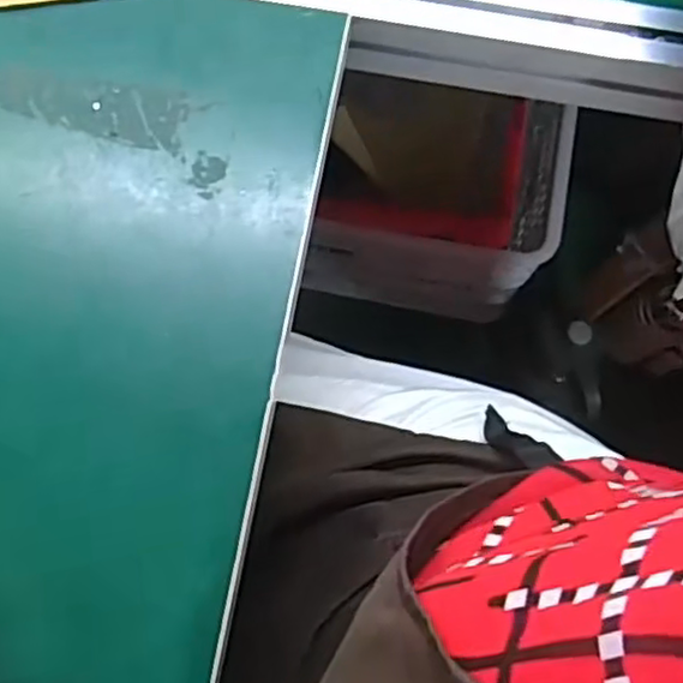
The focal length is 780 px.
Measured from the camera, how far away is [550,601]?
237 mm

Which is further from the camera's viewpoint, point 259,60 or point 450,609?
point 259,60

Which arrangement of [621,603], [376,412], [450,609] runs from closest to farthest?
[621,603], [450,609], [376,412]

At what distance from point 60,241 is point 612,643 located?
321 mm

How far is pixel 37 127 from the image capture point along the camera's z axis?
0.420m

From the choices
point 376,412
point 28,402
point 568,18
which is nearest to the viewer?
point 28,402

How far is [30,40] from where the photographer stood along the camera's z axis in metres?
0.432

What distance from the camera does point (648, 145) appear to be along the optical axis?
0.871 m

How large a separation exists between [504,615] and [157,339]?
0.225 m

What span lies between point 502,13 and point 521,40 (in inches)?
0.80

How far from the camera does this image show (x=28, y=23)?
1.425ft

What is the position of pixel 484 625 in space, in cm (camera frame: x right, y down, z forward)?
(4.3, 8.4, 24.7)

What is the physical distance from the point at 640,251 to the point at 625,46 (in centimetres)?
45.3

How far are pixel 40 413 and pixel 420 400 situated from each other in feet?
0.884

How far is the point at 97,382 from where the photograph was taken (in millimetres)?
397

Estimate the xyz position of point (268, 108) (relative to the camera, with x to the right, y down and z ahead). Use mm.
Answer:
(-41, -131, 424)

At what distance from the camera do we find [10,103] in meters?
0.424

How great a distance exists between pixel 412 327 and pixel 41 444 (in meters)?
0.780

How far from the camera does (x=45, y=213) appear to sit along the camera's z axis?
411 mm

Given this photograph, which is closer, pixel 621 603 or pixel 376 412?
pixel 621 603

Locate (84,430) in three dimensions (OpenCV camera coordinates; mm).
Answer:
(-125, 42, 394)

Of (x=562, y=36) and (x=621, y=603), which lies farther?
(x=562, y=36)

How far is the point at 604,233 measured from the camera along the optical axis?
0.946 meters
